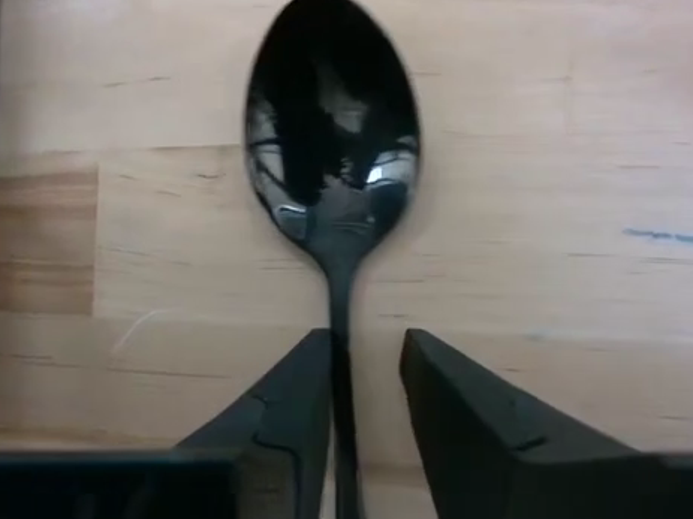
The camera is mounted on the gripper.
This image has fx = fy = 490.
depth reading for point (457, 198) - 11.0 cm.
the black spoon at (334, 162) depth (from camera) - 10.3 cm.
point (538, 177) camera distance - 10.8 cm.
